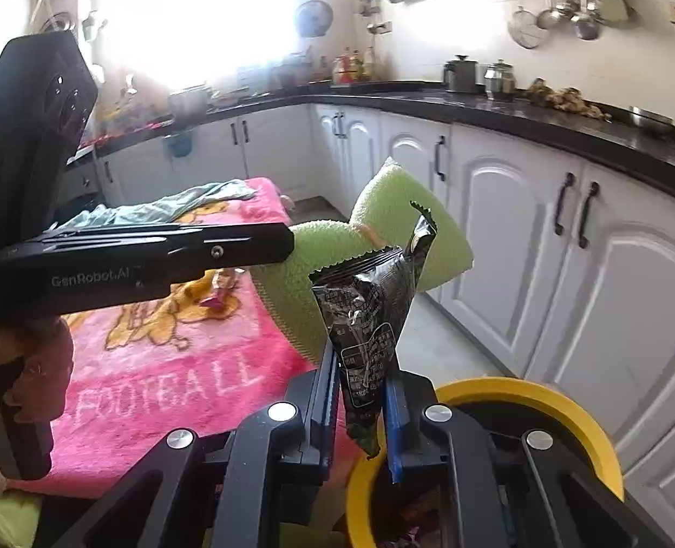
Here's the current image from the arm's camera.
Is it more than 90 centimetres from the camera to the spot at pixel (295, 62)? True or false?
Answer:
True.
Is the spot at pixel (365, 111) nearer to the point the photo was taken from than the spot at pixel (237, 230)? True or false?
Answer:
False.
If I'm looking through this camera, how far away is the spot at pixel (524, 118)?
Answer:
Roughly 50.9 centimetres.
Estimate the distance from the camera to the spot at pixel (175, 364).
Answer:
Roughly 33.6 centimetres.
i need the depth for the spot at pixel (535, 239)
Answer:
Roughly 60.8 centimetres.
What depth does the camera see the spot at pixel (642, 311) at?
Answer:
Roughly 38.4 centimetres.
